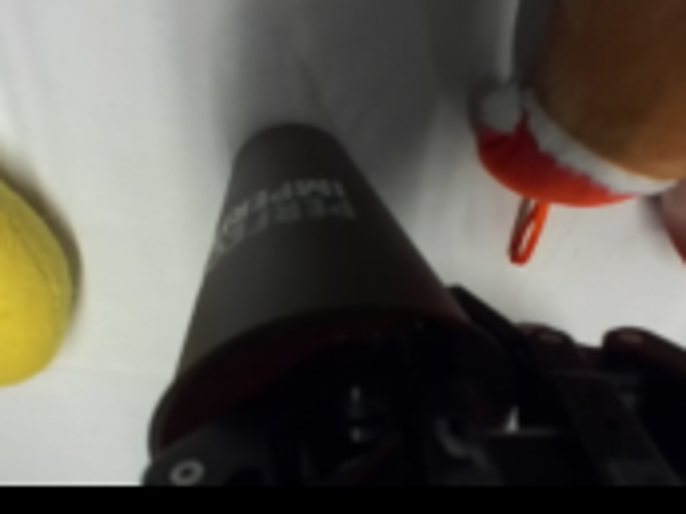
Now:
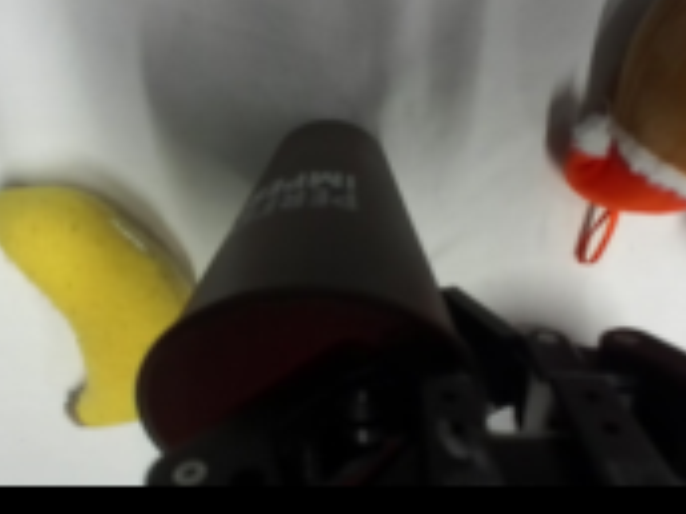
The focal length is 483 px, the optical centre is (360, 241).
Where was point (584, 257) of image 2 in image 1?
[516, 255]
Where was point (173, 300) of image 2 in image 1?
[23, 257]
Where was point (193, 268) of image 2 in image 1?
[71, 229]
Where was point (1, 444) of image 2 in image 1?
out of view
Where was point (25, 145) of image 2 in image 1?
out of view
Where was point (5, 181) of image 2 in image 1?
out of view
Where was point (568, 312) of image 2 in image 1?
hidden
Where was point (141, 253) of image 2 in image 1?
out of view
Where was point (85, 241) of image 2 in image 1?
out of view
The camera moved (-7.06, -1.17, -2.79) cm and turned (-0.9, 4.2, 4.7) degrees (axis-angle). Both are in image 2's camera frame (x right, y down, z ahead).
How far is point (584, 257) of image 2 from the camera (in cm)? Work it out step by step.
Match in image 1: (516, 255)
Lens distortion: small
With the camera's turn undone = (516, 255) rotated by (0.9, -4.2, -4.7) degrees = (478, 236)
Disparity in x = 478 - 584 = -106 px
Pixels from centre = 478 - 360 = 118 px
Depth = (focal length × move right - pixels from centre × move ahead) / disparity = (483 × (-7.06) - 118 × (-2.79)) / (-106) = (-3409.98 - (-329.22)) / (-106) = -3080.76 / (-106) = 29.1 cm
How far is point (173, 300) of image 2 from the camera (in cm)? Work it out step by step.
Match in image 1: (23, 257)
Lens distortion: small
With the camera's turn undone = (23, 257) rotated by (0.9, -4.2, -4.7) degrees = (-30, 281)
Disparity in x = -30 - 173 = -203 px
Pixels from centre = -30 - 360 = -390 px
Depth = (focal length × move right - pixels from centre × move ahead) / disparity = (483 × (-7.06) - (-390) × (-2.79)) / (-203) = (-3409.98 - 1088.1) / (-203) = -4498.08 / (-203) = 22.2 cm
